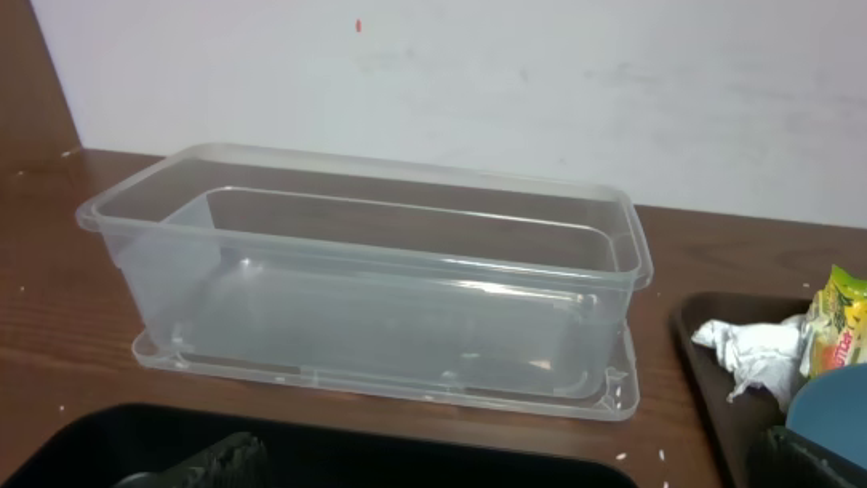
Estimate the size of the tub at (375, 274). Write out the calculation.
Real size ≈ 29.5 cm
Edge pixels: (107, 246), (627, 306)
Apparent size = √((627 − 107)² + (306 − 246)²) = 523 px
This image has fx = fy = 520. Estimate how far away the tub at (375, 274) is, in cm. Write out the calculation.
Distance = focal length × real size / apparent size = 520 × 29.5 / 523 = 29.3 cm
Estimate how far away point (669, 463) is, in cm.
29.9
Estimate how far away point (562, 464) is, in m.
0.241
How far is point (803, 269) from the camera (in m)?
0.514
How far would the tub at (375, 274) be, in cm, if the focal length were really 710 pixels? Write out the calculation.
Distance = focal length × real size / apparent size = 710 × 29.5 / 523 = 40.0 cm
